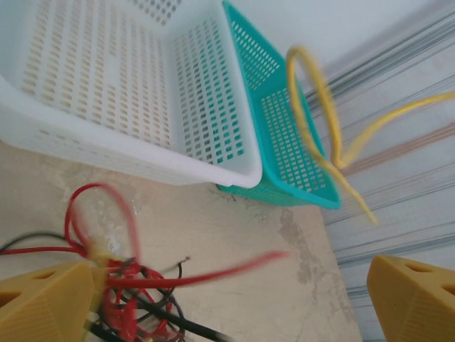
> how far up or down should you move the gripper, in its own frame, to line up on the white basket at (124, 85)?
0.014 metres up
> How far is the white basket in front of your fingers, counting only the direction they point?
Options: 0.285 metres | 0.140 metres
0.285 metres
> The white basket right of the gripper?
Options: Yes | No
No
